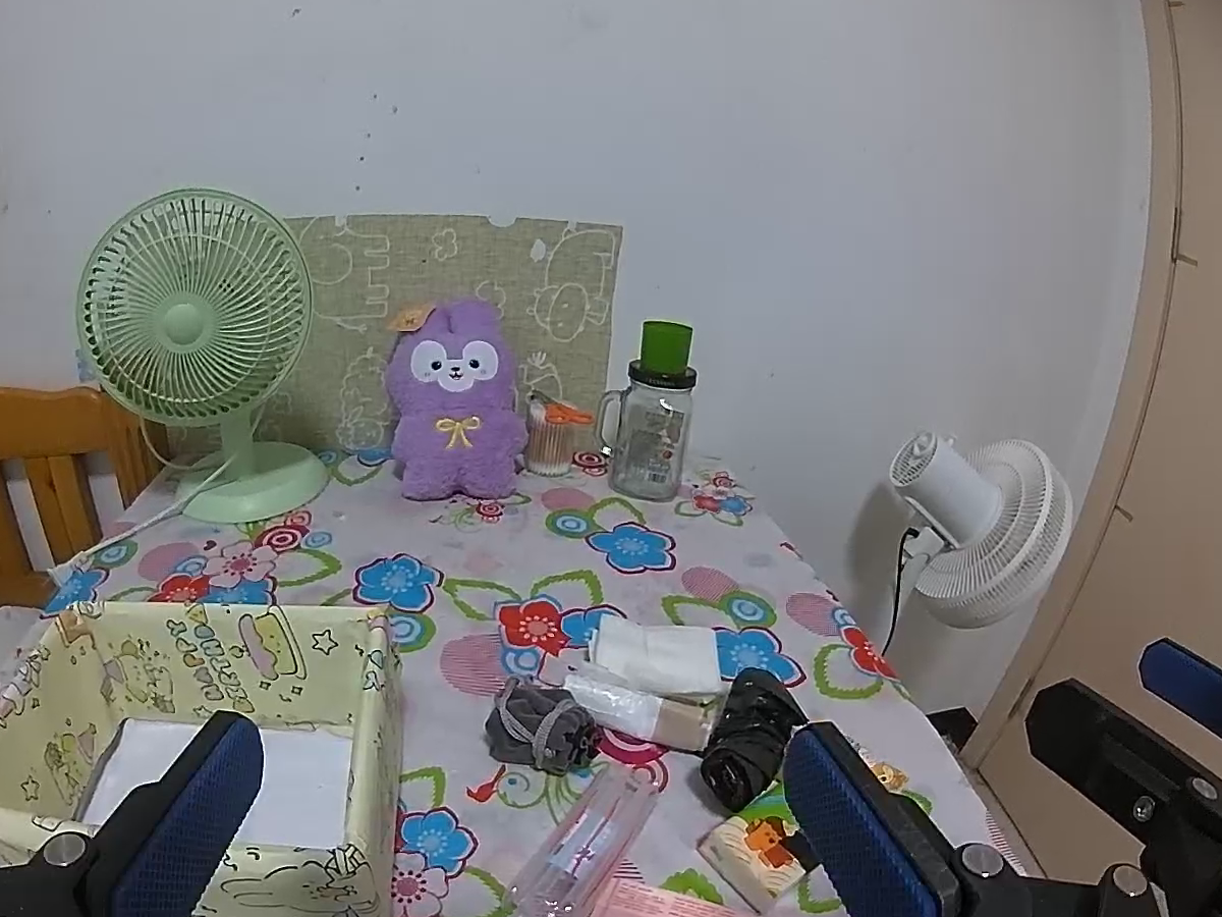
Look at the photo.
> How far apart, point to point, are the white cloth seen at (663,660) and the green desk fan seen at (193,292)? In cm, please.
45.6 cm.
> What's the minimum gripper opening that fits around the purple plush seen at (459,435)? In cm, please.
12.4 cm.
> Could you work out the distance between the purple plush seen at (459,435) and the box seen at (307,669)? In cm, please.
35.0 cm.
